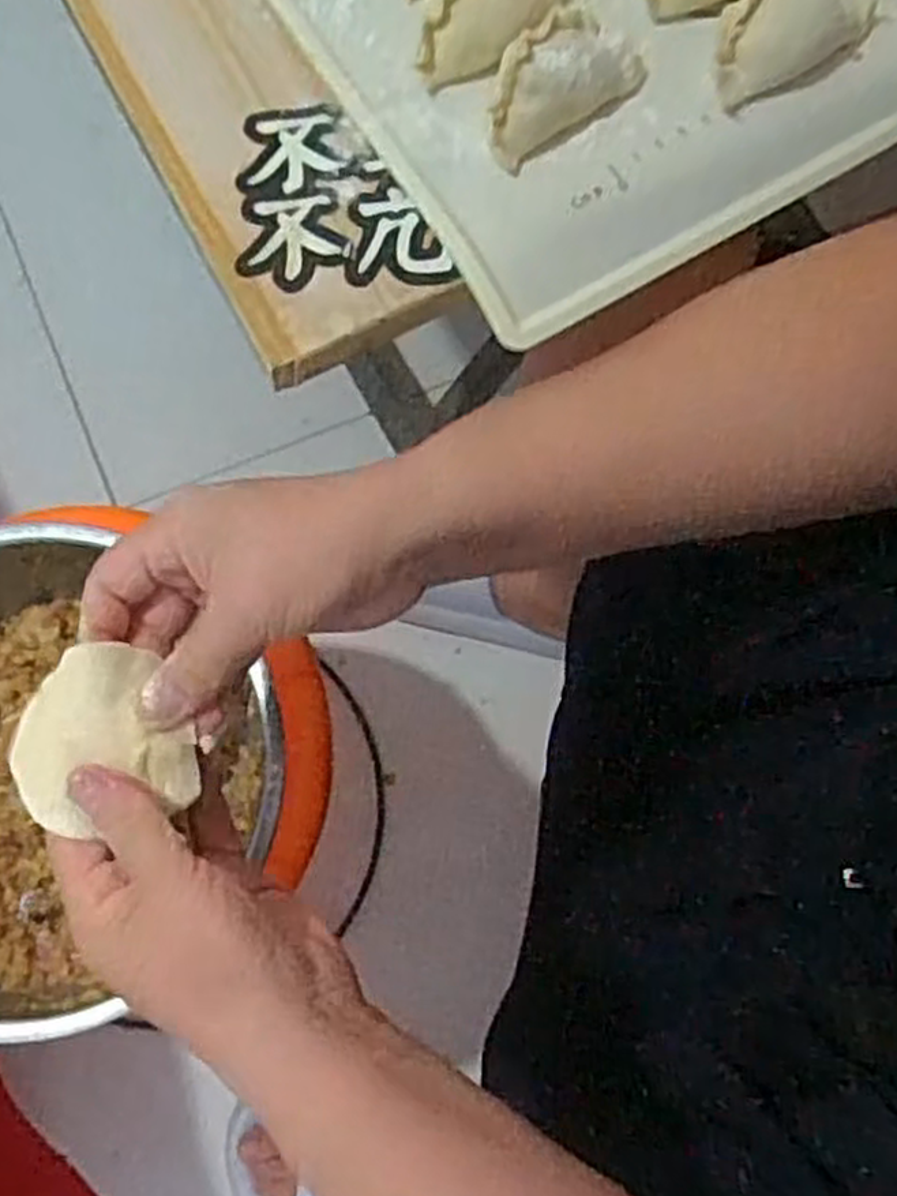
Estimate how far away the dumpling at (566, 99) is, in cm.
34.0
